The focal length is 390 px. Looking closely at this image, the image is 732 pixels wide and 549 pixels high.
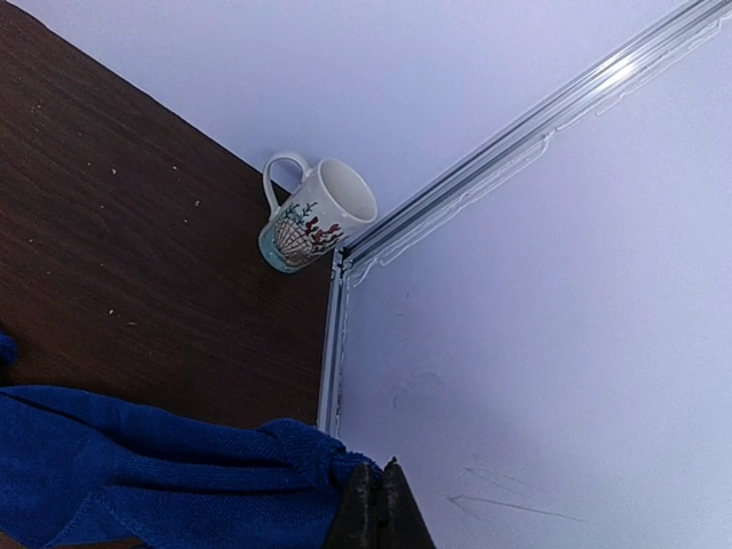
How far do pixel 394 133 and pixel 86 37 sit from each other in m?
0.478

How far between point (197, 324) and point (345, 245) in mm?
331

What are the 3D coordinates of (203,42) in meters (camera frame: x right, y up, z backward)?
(-0.219, 0.297, -0.410)

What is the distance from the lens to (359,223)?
0.429 metres

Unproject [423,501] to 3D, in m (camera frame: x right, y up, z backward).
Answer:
(0.051, -0.226, -0.334)

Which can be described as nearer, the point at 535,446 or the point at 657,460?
the point at 657,460

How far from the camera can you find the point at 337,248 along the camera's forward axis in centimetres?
64.0

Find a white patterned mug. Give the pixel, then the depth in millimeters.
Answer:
[310,223], 430 millimeters

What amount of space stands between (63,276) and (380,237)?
18.03 inches

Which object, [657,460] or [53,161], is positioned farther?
[53,161]

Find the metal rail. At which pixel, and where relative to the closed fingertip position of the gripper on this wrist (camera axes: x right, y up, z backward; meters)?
[333,343], offset (-0.053, -0.041, -0.420)

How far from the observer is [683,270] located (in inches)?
10.05

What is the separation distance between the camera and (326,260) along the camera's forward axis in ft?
1.896

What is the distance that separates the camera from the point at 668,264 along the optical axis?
0.268 m

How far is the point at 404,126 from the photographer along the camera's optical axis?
50.8 centimetres

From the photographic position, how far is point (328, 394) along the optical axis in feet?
1.499

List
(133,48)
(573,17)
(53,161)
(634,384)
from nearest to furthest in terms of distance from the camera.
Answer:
(634,384)
(53,161)
(573,17)
(133,48)

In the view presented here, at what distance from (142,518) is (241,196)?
16.81 inches

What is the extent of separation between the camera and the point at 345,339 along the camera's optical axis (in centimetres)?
55.2
